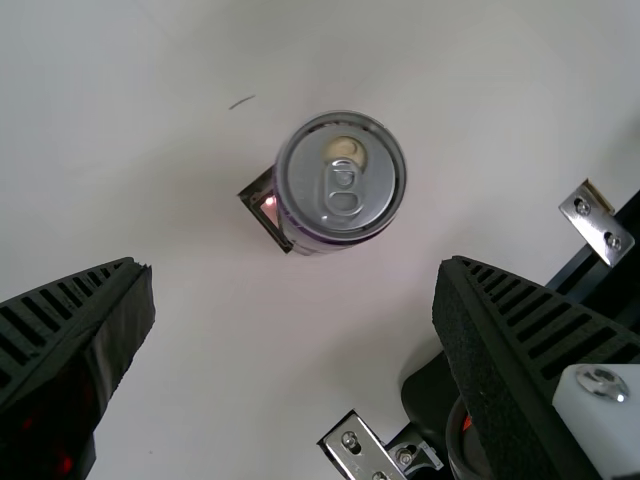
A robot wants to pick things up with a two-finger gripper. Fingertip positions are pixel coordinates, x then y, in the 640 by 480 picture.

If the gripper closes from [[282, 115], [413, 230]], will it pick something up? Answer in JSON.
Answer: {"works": true}

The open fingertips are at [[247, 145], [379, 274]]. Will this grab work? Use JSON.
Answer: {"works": true}

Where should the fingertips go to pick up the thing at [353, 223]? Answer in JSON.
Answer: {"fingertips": [[266, 144], [398, 236]]}

